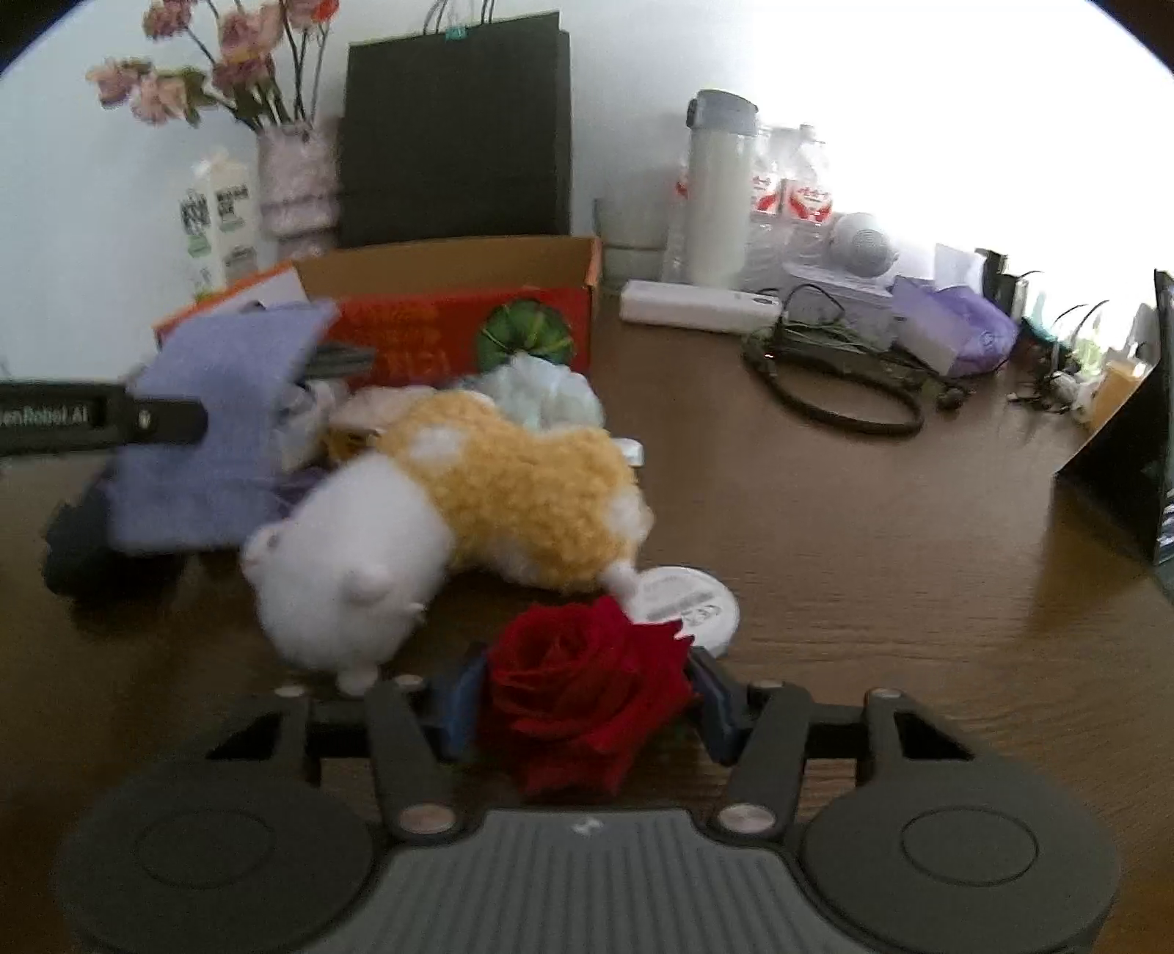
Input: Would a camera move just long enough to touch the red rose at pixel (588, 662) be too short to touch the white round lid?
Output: yes
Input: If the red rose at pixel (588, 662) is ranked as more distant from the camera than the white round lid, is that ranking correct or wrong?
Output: wrong
